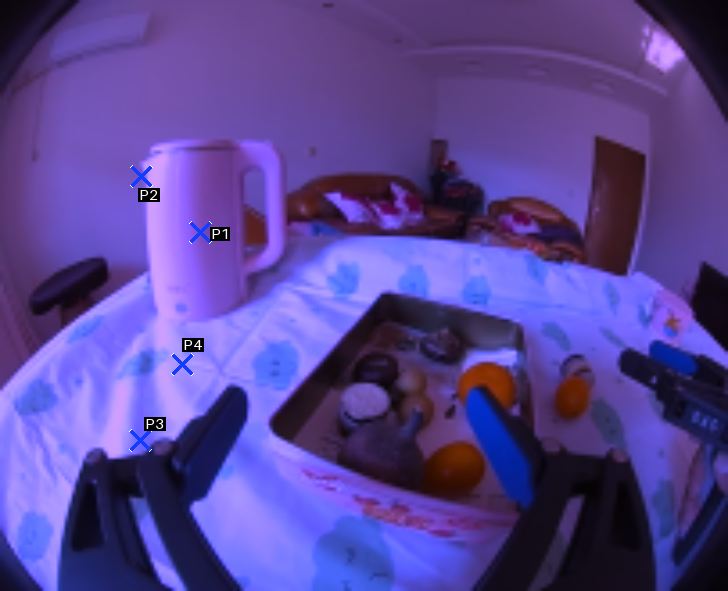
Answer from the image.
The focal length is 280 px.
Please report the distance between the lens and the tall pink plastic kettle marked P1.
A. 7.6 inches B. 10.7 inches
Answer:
B. 10.7 inches
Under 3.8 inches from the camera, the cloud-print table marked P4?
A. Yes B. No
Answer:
B. No
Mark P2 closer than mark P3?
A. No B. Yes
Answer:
A. No
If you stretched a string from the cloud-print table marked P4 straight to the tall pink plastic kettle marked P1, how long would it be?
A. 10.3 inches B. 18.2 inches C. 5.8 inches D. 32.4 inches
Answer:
C. 5.8 inches
